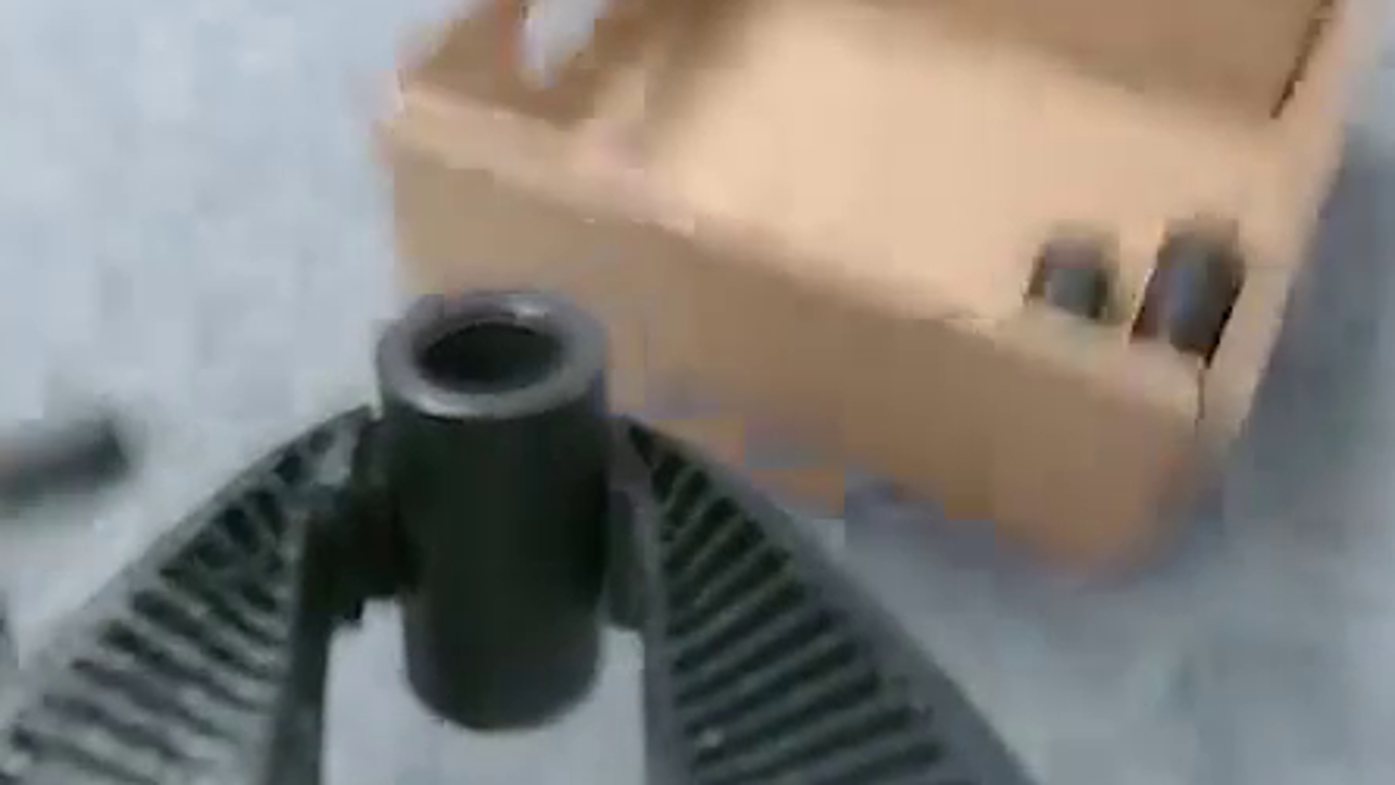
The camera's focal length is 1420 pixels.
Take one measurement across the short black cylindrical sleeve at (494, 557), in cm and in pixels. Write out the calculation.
Physical size ≈ 4.1 cm
Edges: (494, 292), (494, 730)
Size in pixels = 730 - 292 = 438 px
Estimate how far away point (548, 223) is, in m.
0.336
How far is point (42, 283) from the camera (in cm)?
36.6
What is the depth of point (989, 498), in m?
0.304
